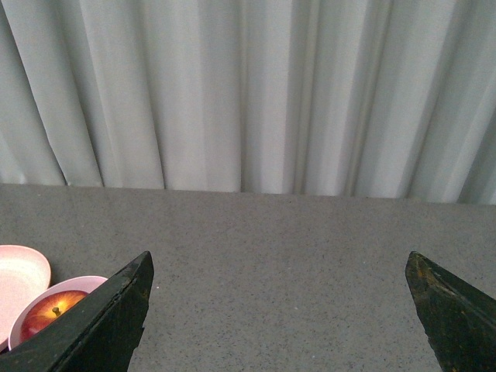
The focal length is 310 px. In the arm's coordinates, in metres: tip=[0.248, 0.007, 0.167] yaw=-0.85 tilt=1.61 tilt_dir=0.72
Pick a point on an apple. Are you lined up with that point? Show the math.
Apple: pixel (54, 305)
Going straight down, the gripper lands: below the image
Error right in the image ≈ -0.242 m
Error up in the image ≈ 0.178 m
Image right, in the arm's axes = (cos(yaw), sin(yaw)) = (cos(-0.85), sin(-0.85)) = (0.660, -0.751)
Image up, in the arm's axes = (-sin(yaw), cos(yaw)) = (0.751, 0.660)
Move = error right × image right + error up × image up = -0.242 × (0.660, -0.751) + 0.178 × (0.751, 0.660) = (-0.026, 0.299) m
New position = tip + move = (0.248, 0.007) + (-0.026, 0.299) = (0.222, 0.306) m
Length of the move = √((-0.026)² + 0.299²) = 0.300 m
Lined up (within 0.02 m)? 0.300 ≥ 0.02, so no
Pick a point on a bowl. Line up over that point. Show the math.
Bowl: pixel (88, 283)
Going straight down, the gripper lands: below the image
Error right in the image ≈ -0.226 m
Error up in the image ≈ 0.226 m
Image right, in the arm's axes = (cos(yaw), sin(yaw)) = (cos(-0.85), sin(-0.85)) = (0.660, -0.751)
Image up, in the arm's axes = (-sin(yaw), cos(yaw)) = (0.751, 0.660)
Move = error right × image right + error up × image up = -0.226 × (0.660, -0.751) + 0.226 × (0.751, 0.660) = (0.021, 0.319) m
New position = tip + move = (0.248, 0.007) + (0.021, 0.319) = (0.269, 0.326) m
Length of the move = √(0.021² + 0.319²) = 0.320 m
Lined up before moving (within 0.02 m)? 0.320 ≥ 0.02, so no
